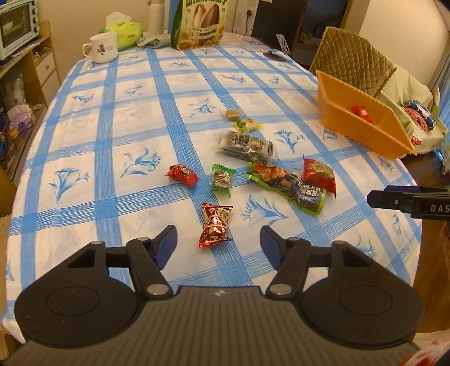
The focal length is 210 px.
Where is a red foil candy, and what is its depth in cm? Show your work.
Position in the image: (214, 215)
Opposite edges: (214, 244), (217, 205)
Span in pixels = √((217 - 214)² + (244 - 205)²) = 39 px
Physical span ≈ 4.2 cm
Distance from the camera = focal length · physical span / span in pixels = 210 · 4.2 / 39 = 22.6 cm
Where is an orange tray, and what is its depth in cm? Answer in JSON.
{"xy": [388, 139], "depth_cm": 33.0}
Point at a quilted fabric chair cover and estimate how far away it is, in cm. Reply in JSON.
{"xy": [344, 55], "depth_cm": 77.4}
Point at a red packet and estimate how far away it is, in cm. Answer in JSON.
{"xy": [317, 173], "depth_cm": 26.2}
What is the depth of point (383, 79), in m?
0.646
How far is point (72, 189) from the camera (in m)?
0.225
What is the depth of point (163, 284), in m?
0.062
